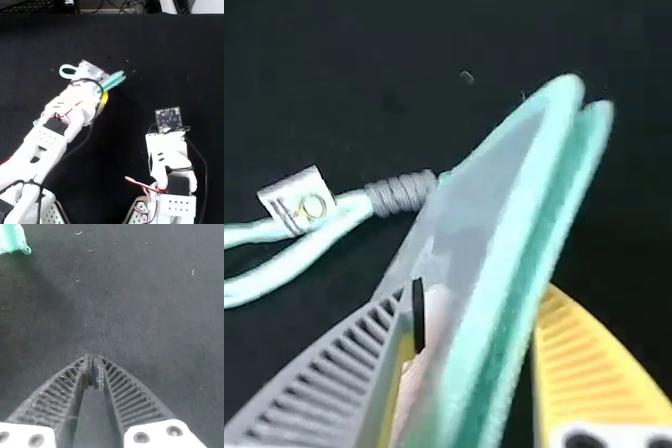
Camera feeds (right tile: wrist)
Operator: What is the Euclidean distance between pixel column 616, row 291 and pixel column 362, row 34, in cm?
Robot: 23.3 centimeters.
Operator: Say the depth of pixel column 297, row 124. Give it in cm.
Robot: 29.8 centimeters.
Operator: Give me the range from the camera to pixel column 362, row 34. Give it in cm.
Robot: 33.1 centimeters.
